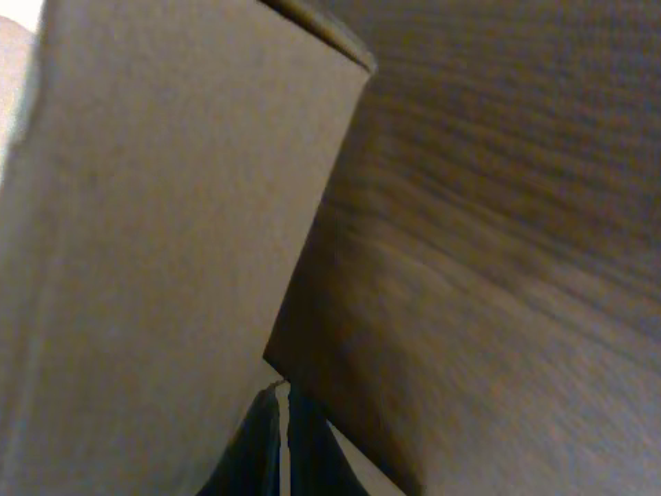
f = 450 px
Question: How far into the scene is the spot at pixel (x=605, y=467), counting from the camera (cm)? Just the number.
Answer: 11

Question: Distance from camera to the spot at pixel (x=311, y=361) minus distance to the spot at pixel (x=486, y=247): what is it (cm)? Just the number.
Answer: 7

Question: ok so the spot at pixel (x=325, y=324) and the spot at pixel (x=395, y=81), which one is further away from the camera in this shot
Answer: spot at pixel (x=325, y=324)

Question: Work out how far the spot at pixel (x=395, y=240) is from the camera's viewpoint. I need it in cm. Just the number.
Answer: 14

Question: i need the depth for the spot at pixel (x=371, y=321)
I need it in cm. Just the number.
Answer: 16

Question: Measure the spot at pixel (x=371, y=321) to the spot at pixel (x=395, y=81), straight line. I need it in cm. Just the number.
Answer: 8

